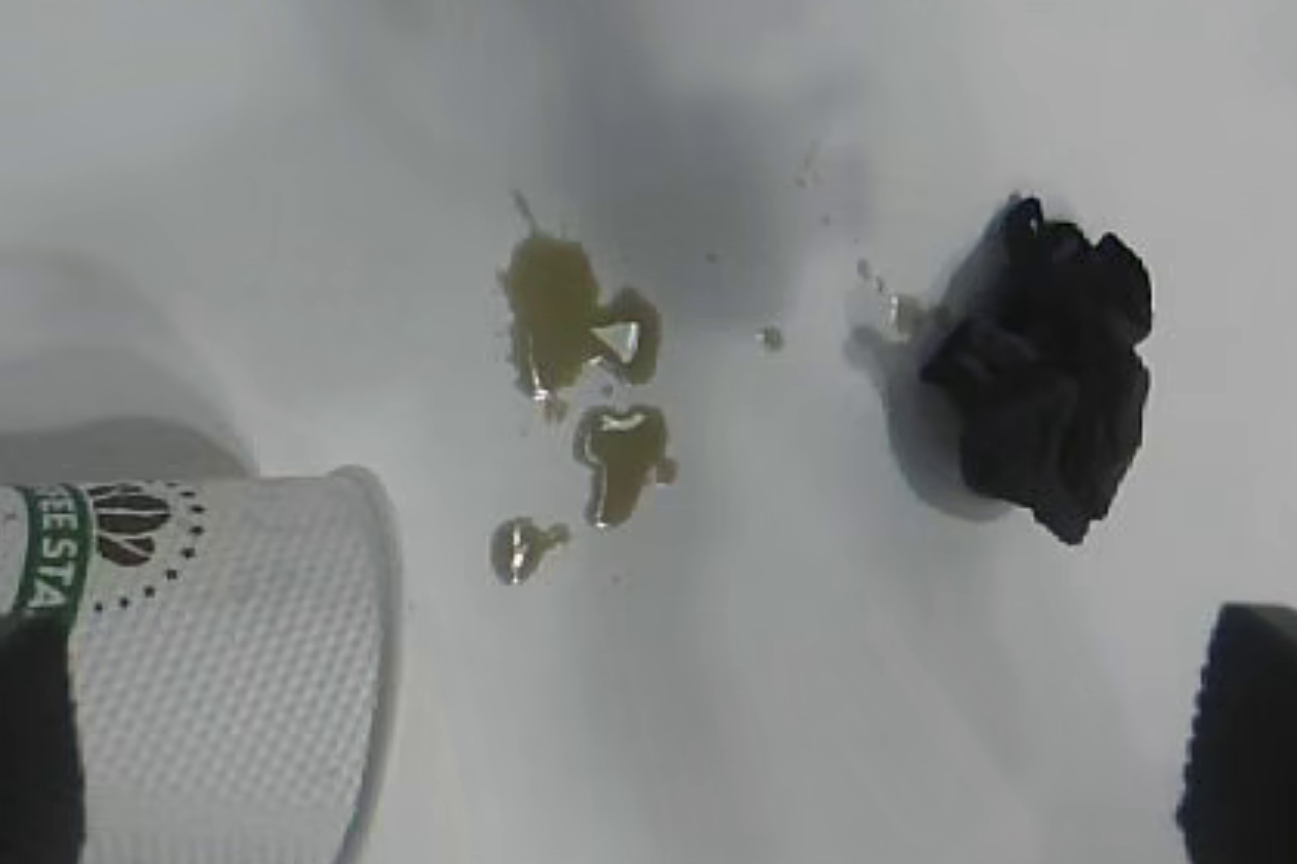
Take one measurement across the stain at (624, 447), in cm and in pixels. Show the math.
Actual size ≈ 2.8 cm
Edge pixels: (619, 409), (634, 510)
Size in pixels = √((634 - 619)² + (510 - 409)²) = 102 px
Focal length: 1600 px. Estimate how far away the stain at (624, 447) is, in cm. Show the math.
Distance from the camera = focal length · actual size / size in pixels = 1600 · 2.8 / 102 = 43.9 cm
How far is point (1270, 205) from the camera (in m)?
0.540
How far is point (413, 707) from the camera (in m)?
0.388
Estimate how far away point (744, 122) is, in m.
0.418
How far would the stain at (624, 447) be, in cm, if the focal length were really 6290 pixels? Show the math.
Distance from the camera = focal length · actual size / size in pixels = 6290 · 2.8 / 102 = 172.7 cm
